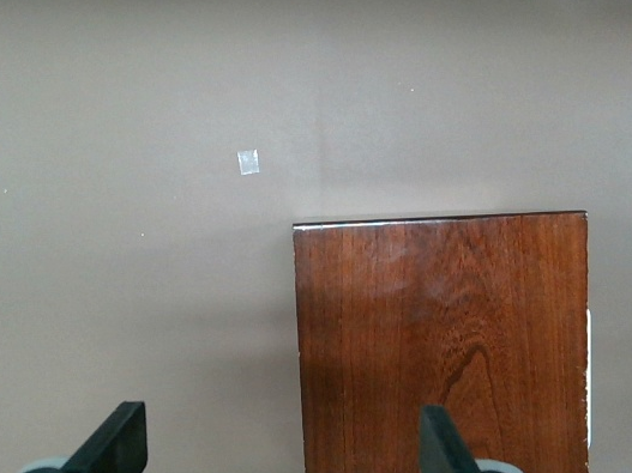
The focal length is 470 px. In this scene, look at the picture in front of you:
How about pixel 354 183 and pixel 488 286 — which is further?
pixel 354 183

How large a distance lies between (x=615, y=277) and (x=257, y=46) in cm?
56.2

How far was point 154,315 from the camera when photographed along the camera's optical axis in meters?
0.604

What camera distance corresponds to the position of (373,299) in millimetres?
398

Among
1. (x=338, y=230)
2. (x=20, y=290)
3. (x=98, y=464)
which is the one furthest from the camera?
(x=20, y=290)

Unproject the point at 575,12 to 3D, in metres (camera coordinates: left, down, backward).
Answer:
(-0.333, -0.288, -0.596)

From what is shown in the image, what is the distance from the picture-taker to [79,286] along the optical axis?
1.965ft

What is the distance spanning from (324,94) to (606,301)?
0.466 m

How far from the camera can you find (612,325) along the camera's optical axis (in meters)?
0.624

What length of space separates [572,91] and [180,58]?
1.661 feet

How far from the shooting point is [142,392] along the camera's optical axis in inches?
23.97

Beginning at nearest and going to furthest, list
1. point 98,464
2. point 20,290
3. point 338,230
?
point 98,464 < point 338,230 < point 20,290

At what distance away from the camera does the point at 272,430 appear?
2.027ft

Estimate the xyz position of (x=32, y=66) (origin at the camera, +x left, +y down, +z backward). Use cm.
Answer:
(35.7, -21.5, -58.0)

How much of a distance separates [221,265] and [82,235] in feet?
0.601

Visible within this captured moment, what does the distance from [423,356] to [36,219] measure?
0.507 meters

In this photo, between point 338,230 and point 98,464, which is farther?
point 338,230

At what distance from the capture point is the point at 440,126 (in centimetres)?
60.0

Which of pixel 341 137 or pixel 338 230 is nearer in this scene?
pixel 338 230

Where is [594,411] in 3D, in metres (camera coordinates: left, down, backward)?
(-0.381, 0.240, -0.631)

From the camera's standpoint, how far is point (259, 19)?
1.919 ft

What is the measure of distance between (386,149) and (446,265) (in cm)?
24.5

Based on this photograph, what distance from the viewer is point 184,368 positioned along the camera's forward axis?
1.998ft
